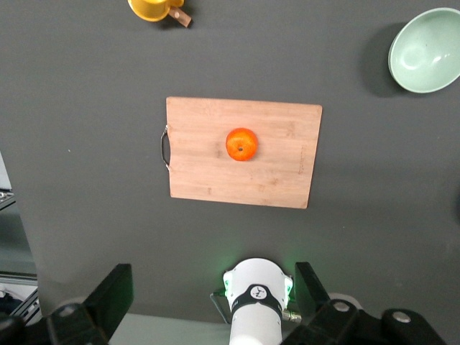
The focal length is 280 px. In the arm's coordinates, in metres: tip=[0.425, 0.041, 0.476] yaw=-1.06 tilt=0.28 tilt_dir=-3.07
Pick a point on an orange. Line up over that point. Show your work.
Orange: at (241, 143)
Going straight down, the gripper lands at: (252, 133)
Gap right in the picture: about -0.019 m
Gap up in the picture: about -0.014 m
Picture right, in the arm's axes = (cos(yaw), sin(yaw)) = (cos(-1.06), sin(-1.06)) = (0.489, -0.872)
Picture up, in the arm's axes = (-sin(yaw), cos(yaw)) = (0.872, 0.489)
Move = gap right * picture right + gap up * picture up = -0.019 * (0.489, -0.872) + (-0.014) * (0.872, 0.489) = (-0.021, 0.010) m
Goal = tip + move = (0.425, 0.041) + (-0.021, 0.010) = (0.404, 0.051) m
Length of the move = sqrt((-0.021)^2 + 0.010^2) = 0.023 m
Lined up already (within 0.02 m)? 0.023 >= 0.02, so no
